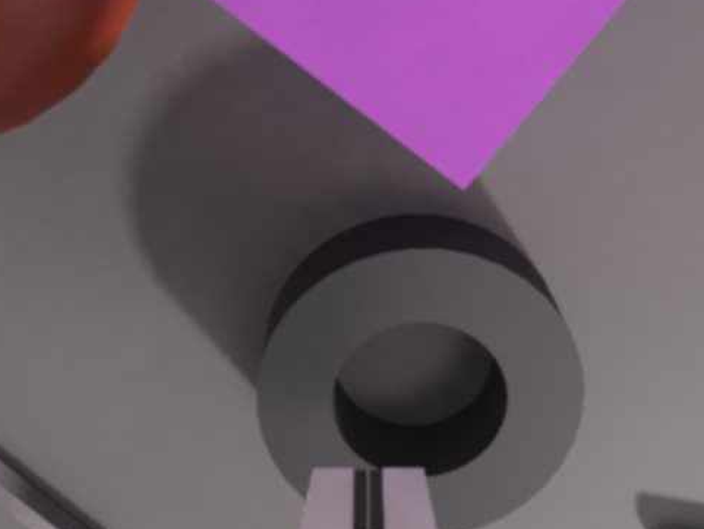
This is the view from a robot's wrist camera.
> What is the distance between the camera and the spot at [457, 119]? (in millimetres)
Roughly 129 mm.
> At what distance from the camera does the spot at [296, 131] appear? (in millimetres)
I'd estimate 184 mm.
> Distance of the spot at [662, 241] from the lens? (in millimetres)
Looks like 192 mm.
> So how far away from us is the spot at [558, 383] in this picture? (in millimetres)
Depth: 181 mm.
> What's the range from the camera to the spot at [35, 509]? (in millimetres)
It's 206 mm away.
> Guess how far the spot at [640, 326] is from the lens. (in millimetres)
Close to 198 mm.
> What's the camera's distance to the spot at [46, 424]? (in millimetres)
Somewhere near 206 mm.
